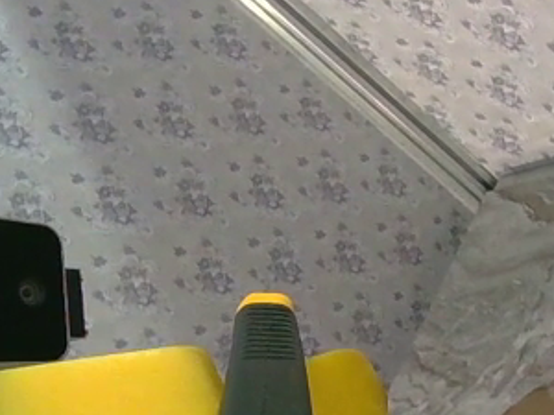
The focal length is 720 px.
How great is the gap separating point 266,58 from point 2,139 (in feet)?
1.029

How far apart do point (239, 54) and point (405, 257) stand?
1.040 ft

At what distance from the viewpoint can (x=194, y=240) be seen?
2.563 feet

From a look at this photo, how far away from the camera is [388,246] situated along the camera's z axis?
89.2cm

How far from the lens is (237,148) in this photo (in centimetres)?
82.1

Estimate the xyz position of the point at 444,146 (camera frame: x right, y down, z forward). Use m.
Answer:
(0.208, -0.075, 0.918)

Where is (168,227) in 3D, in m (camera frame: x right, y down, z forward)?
(-0.116, 0.023, 0.771)

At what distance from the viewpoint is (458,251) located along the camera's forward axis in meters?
0.861

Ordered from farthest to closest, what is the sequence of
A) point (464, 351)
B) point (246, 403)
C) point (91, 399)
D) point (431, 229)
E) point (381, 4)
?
point (431, 229), point (381, 4), point (464, 351), point (91, 399), point (246, 403)

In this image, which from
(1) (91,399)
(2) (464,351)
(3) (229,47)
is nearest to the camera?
(1) (91,399)

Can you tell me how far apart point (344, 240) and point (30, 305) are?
0.679 metres

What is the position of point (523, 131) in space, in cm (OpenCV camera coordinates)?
(27.9, -8.4, 83.5)

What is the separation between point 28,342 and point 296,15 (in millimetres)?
708

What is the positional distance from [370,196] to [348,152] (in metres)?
0.060

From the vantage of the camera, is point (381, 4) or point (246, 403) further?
point (381, 4)

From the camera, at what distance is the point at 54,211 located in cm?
72.2

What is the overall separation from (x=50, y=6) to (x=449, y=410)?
1.874 ft

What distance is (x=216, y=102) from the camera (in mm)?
820

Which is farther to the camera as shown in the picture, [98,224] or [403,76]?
[403,76]

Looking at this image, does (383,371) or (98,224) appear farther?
(383,371)

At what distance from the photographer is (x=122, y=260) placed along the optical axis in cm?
74.4

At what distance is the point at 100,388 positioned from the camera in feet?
0.394

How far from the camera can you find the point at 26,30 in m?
0.738
